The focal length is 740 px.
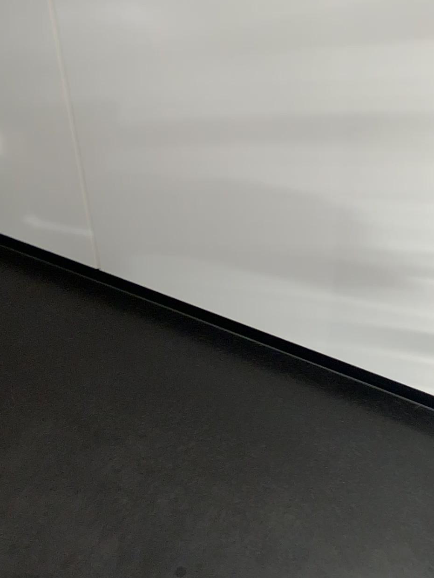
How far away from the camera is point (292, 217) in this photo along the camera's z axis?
1.68m

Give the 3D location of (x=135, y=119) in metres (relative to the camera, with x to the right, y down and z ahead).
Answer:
(-0.19, -0.40, 1.76)

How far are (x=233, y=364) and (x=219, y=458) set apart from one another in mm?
304

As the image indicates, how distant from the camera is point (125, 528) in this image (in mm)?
1628

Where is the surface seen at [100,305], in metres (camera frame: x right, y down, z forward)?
(-0.34, 0.05, 2.19)

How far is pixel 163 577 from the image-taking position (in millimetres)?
1541

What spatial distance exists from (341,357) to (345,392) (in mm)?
90

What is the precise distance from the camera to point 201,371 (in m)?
1.97

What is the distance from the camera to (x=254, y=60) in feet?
4.87

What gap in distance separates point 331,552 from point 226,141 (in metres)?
0.90

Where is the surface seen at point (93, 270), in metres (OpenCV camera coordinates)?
(-0.36, -0.06, 2.20)

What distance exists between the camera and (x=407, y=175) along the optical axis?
1.45 meters

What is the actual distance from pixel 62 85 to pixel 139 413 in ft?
2.72

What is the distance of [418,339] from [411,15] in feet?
2.48

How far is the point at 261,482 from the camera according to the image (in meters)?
1.69

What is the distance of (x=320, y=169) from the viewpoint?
156 cm

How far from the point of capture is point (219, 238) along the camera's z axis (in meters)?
1.85
